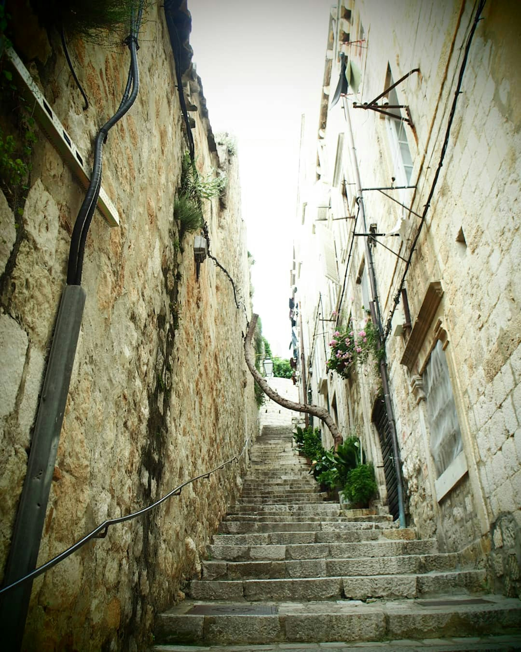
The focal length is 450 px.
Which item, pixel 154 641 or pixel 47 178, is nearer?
pixel 47 178

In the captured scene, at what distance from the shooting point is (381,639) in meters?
2.89

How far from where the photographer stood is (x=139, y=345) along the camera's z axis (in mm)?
3061

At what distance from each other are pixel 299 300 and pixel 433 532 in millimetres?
19065

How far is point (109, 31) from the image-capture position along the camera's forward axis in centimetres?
244

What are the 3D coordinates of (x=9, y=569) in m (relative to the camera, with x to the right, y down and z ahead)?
(-0.84, 0.81, 1.49)

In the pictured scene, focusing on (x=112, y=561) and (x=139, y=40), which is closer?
(x=112, y=561)

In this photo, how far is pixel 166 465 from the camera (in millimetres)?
3523

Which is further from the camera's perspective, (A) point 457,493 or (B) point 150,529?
(A) point 457,493

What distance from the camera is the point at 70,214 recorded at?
209 centimetres

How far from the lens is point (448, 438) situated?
4.54m

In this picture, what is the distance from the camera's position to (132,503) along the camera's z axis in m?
2.72

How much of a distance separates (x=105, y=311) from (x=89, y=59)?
1.39 meters

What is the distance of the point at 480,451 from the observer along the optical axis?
3.71 meters

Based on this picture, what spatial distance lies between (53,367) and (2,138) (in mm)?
854

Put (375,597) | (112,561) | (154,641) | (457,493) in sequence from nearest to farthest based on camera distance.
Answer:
(112,561), (154,641), (375,597), (457,493)

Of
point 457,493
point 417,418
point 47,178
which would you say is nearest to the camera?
point 47,178

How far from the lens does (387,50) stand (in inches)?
250

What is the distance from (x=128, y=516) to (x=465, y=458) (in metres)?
3.05

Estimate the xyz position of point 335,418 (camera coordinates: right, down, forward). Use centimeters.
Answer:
(208, 257, 1247)

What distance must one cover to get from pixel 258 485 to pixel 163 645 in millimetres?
5849

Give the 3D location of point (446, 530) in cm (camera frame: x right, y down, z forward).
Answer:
(188, 207, 452)

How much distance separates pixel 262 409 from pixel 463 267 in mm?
19123
